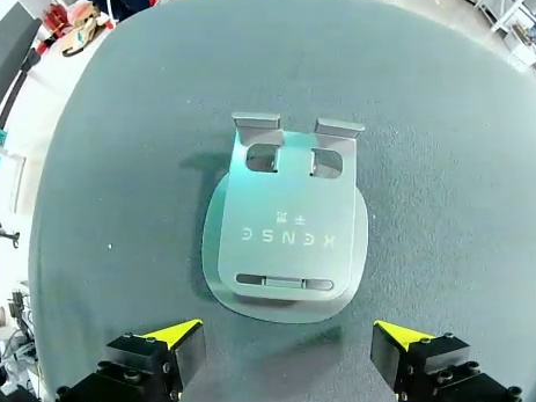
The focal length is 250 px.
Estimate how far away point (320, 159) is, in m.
0.122
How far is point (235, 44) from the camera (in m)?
0.133
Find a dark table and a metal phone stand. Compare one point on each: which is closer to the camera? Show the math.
Dark table: pixel (472, 197), depth ≈ 12.9 cm
Metal phone stand: pixel (285, 239), depth ≈ 10.4 cm
Depths: 10.4 < 12.9
Closer to the camera: metal phone stand
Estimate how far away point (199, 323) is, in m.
0.108
